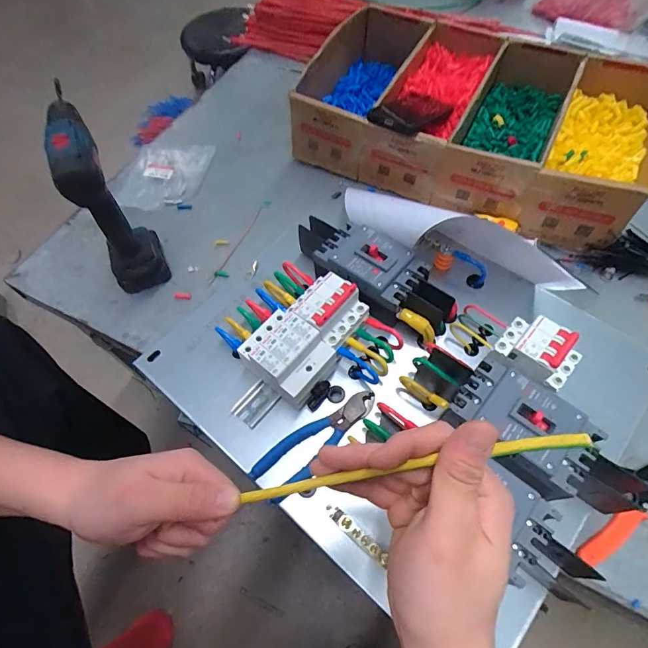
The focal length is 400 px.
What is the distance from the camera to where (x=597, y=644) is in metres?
0.721

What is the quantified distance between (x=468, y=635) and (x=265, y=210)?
585 millimetres

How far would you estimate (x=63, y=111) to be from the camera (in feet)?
1.386

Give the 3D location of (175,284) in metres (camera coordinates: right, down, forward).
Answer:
(-0.215, -0.057, 0.566)

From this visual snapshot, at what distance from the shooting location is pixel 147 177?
25.32 inches

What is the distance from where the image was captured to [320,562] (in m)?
0.763

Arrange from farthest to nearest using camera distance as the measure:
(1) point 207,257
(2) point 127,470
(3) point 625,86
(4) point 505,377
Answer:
1. (3) point 625,86
2. (1) point 207,257
3. (4) point 505,377
4. (2) point 127,470

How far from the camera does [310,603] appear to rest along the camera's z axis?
0.737 metres

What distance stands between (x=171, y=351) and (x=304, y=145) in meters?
0.391

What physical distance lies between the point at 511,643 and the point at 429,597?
25.3cm

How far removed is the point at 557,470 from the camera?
372 mm

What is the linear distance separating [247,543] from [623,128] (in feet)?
3.257

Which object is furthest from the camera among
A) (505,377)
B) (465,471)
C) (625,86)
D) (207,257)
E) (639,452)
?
(625,86)

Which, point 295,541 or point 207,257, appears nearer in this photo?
point 207,257

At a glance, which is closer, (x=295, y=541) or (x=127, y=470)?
(x=127, y=470)

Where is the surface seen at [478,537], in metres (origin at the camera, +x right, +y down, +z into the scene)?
(0.077, 0.107, 0.198)

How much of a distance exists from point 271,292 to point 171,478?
0.303m

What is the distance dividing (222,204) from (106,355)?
0.540m

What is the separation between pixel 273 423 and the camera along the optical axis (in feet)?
1.498

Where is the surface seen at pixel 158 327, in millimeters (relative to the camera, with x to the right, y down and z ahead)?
(-223, 6, 522)

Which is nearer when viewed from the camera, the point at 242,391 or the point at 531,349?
the point at 531,349

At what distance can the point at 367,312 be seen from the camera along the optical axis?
1.580 feet

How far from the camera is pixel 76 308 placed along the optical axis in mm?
544
